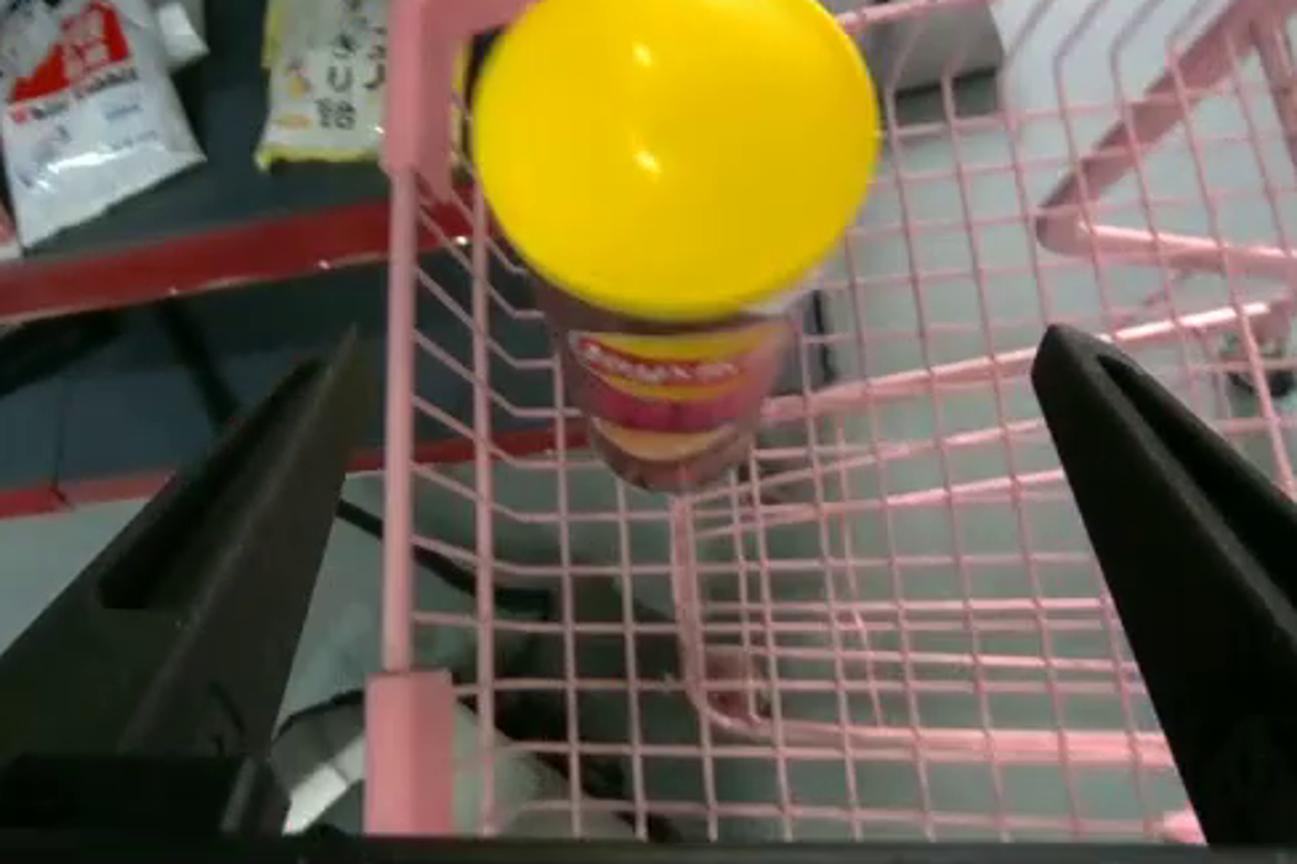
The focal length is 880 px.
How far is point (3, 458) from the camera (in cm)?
100.5
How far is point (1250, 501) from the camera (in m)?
0.093
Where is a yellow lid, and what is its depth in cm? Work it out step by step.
Location: (676, 91)
Endpoints: (503, 222), (854, 46)
Apparent size = √((854 - 503)² + (222 - 46)²) = 393 px
Actual size ≈ 6.7 cm
Depth = focal length × actual size / apparent size = 880 × 6.7 / 393 = 15.0 cm
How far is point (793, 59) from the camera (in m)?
0.142
